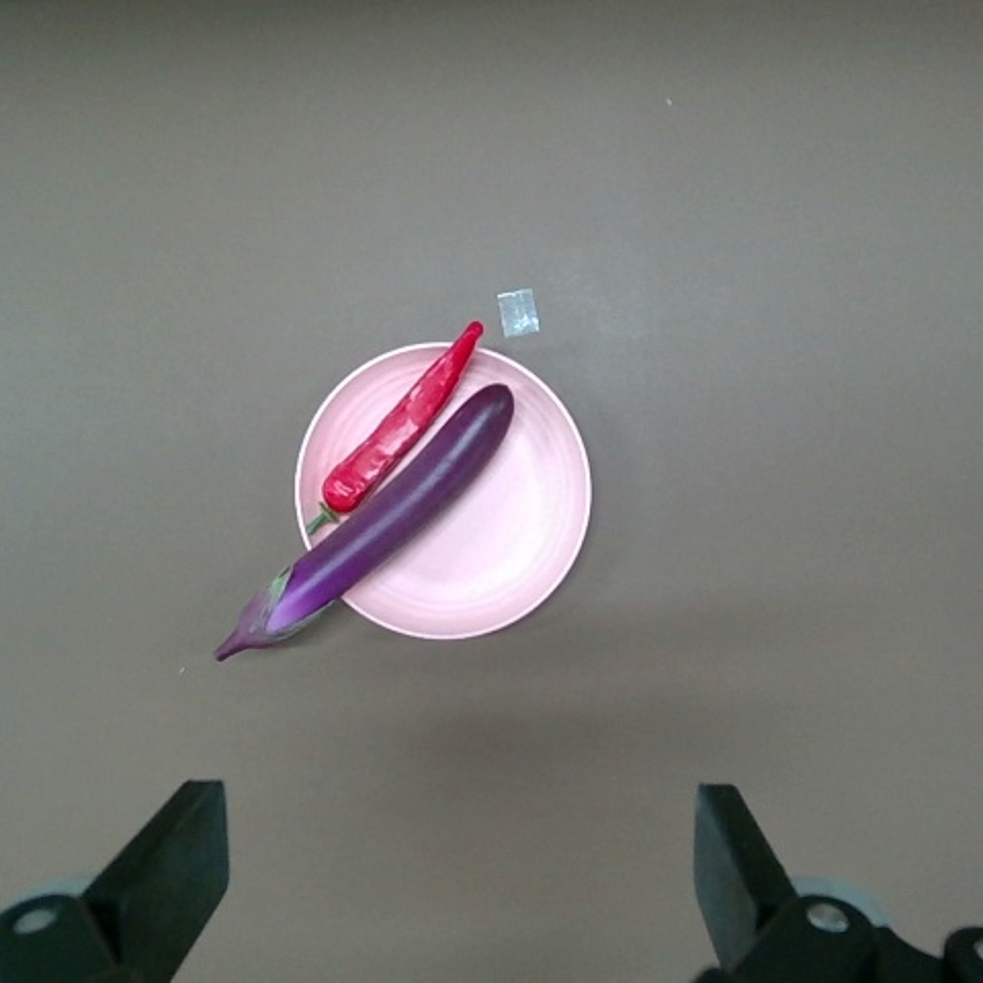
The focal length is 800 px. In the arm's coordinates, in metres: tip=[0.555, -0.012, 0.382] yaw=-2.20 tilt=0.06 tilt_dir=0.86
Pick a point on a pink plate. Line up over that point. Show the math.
Pink plate: at (496, 553)
Spot straight below the gripper: (530, 545)
Offset right in the image ~ -0.024 m
Offset up in the image ~ -0.006 m
Image right, in the arm's axes = (cos(yaw), sin(yaw)) = (cos(-2.20), sin(-2.20)) = (-0.589, -0.808)
Image up, in the arm's axes = (-sin(yaw), cos(yaw)) = (0.808, -0.589)
Move = offset right * image right + offset up * image up = -0.024 * (-0.589, -0.808) + (-0.006) * (0.808, -0.589) = (0.009, 0.023) m
Target = tip + move = (0.555, -0.012) + (0.009, 0.023) = (0.564, 0.011) m
Distance to move = sqrt(0.009**2 + 0.023**2) = 0.025 m
Lined up before the move (within 0.02 m)? 0.025 >= 0.02, so no
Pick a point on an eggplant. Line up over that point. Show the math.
Eggplant: at (441, 472)
Spot straight below the gripper: (530, 545)
Offset right in the image ~ -0.054 m
Offset up in the image ~ 0.054 m
Image right, in the arm's axes = (cos(yaw), sin(yaw)) = (cos(-2.20), sin(-2.20)) = (-0.589, -0.808)
Image up, in the arm's axes = (-sin(yaw), cos(yaw)) = (0.808, -0.589)
Move = offset right * image right + offset up * image up = -0.054 * (-0.589, -0.808) + 0.054 * (0.808, -0.589) = (0.075, 0.012) m
Target = tip + move = (0.555, -0.012) + (0.075, 0.012) = (0.630, 0.000) m
Distance to move = sqrt(0.075**2 + 0.012**2) = 0.076 m
Lined up before the move (within 0.02 m)? 0.076 >= 0.02, so no
